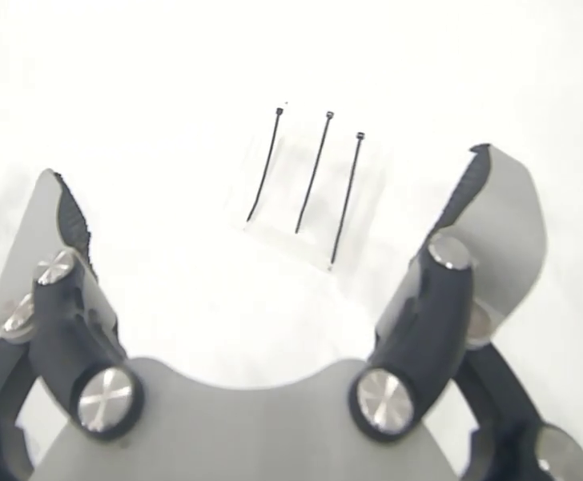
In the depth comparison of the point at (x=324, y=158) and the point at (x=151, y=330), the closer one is the point at (x=324, y=158).
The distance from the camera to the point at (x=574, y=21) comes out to 22.3 cm.
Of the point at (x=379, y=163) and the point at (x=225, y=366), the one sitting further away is the point at (x=225, y=366).
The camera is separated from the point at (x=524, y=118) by 23.7 cm.
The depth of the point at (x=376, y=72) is 27.1 cm.
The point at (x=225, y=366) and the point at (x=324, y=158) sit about 18.3 cm from each other.
